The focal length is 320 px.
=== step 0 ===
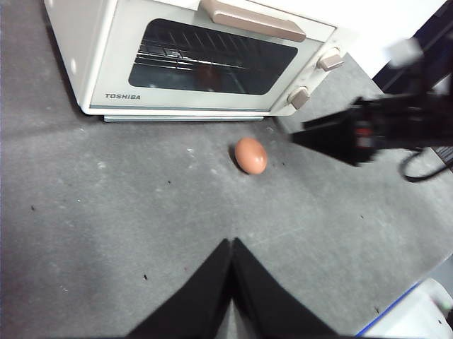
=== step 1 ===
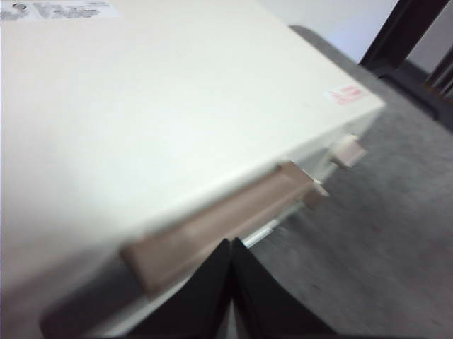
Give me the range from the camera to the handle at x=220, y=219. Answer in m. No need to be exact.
0.18 m
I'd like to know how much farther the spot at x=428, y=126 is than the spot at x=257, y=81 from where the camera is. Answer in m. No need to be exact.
0.52 m
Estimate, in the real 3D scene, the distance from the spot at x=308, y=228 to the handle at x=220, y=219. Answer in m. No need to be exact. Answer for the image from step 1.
0.30 m
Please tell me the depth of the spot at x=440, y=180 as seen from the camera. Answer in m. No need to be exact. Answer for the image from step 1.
0.64 m
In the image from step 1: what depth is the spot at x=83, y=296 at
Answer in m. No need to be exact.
0.17 m
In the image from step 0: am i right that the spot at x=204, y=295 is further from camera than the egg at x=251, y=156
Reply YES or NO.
NO
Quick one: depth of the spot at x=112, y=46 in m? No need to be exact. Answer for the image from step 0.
0.31 m
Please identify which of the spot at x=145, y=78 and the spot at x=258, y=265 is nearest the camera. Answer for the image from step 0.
The spot at x=258, y=265
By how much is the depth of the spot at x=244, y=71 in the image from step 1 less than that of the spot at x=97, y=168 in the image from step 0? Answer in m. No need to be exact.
0.09 m
